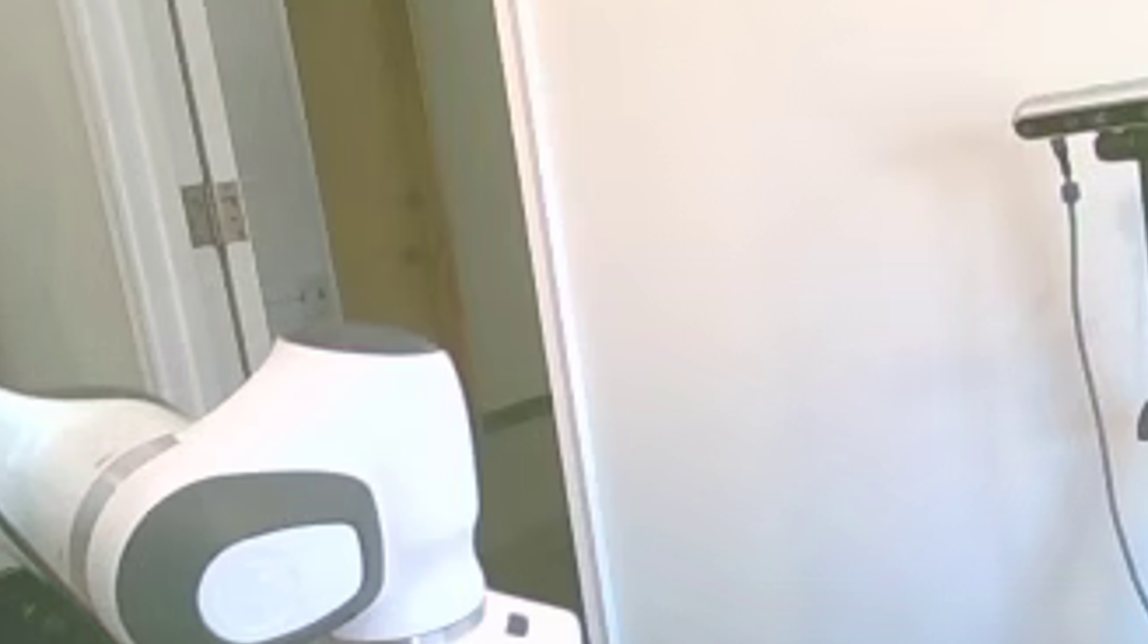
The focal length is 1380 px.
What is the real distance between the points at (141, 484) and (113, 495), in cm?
1.5
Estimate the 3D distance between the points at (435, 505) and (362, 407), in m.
0.055
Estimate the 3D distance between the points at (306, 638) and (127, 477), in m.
0.094
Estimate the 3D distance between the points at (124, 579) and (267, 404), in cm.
9.0
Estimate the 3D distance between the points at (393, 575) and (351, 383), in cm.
8.7
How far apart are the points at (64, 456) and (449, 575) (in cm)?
16.8
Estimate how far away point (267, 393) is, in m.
0.562
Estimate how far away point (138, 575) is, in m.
0.520
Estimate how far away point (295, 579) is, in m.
0.547
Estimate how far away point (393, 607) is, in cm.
60.4
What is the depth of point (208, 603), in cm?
52.9
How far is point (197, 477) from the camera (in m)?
0.530
